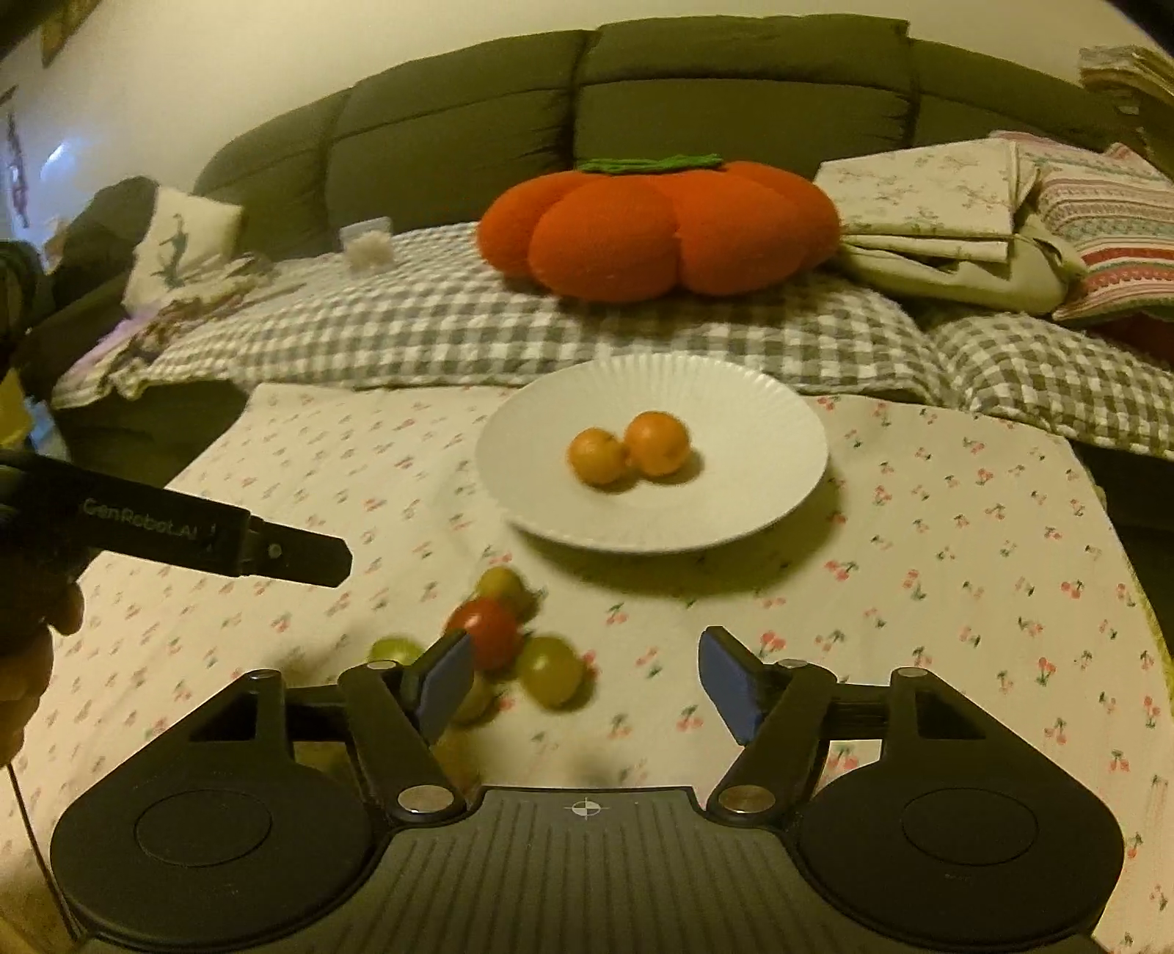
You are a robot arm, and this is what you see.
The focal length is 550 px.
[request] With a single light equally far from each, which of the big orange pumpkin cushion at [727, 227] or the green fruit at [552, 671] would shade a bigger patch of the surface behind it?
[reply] the big orange pumpkin cushion
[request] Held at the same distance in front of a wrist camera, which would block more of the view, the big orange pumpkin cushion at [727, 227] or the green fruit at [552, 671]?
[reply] the big orange pumpkin cushion
